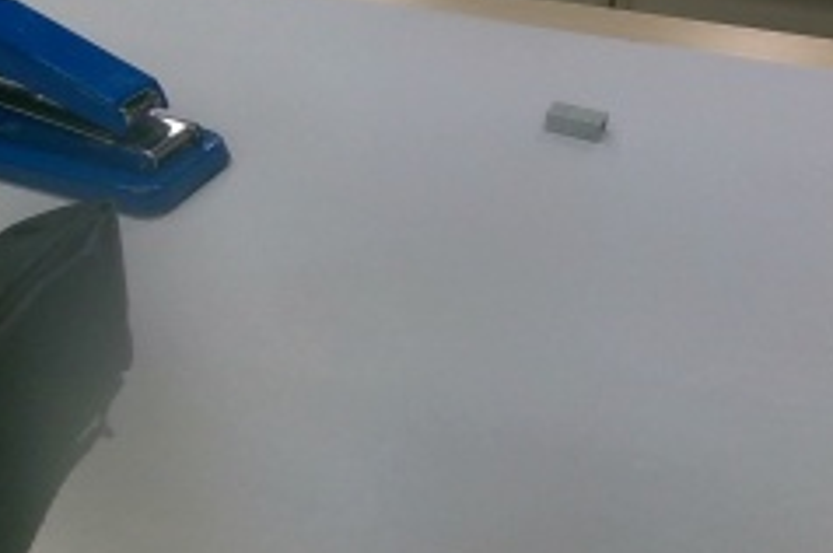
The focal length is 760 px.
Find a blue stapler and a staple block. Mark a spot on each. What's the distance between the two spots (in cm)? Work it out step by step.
Blue stapler: at (40, 113), depth ≈ 28.5 cm
Staple block: at (572, 120), depth ≈ 31.4 cm
Offset across the image ≈ 20.6 cm
Depth offset = 31.4 − 28.5 = 2.9 cm
Distance = √(offset across the image² + depth offset²) = √(20.6² + 2.9²) = 20.8 cm
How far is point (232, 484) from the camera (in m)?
0.181
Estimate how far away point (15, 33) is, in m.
0.276
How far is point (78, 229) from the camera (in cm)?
8.0
